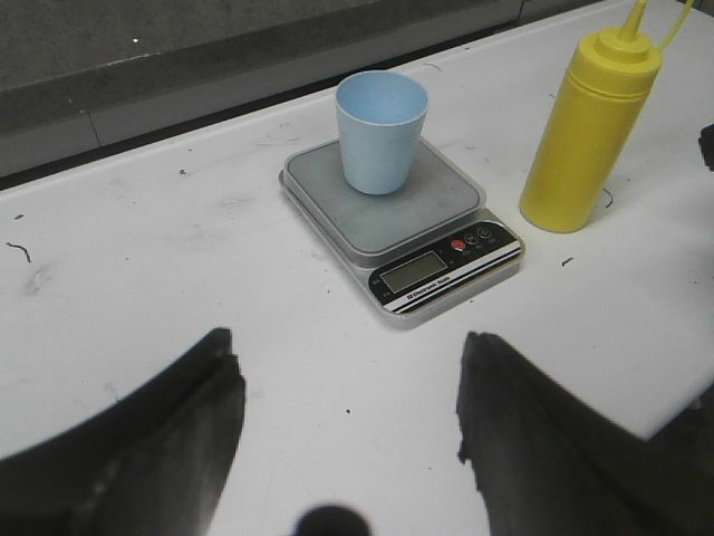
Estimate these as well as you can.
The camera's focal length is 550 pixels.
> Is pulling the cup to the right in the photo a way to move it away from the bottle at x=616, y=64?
No.
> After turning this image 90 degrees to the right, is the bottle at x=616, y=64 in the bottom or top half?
Bottom.
